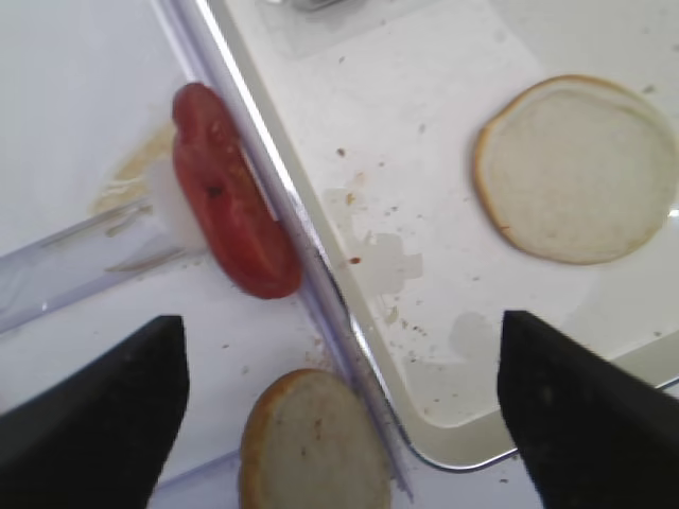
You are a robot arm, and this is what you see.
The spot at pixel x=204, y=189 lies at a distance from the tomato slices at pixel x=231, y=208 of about 0.5 inches.
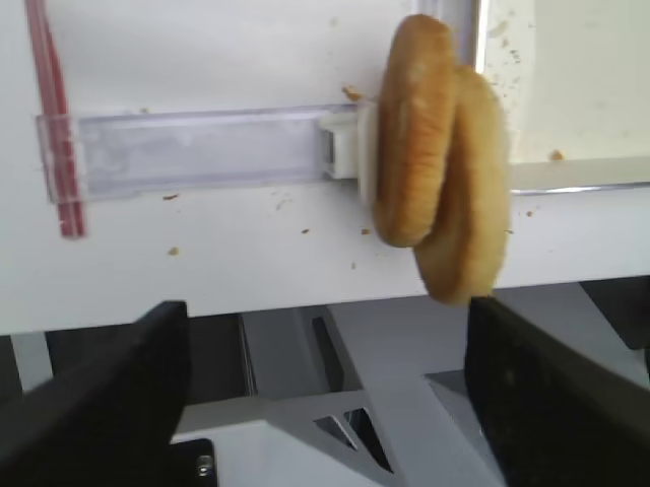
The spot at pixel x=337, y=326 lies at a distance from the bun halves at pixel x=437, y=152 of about 17.4 inches.
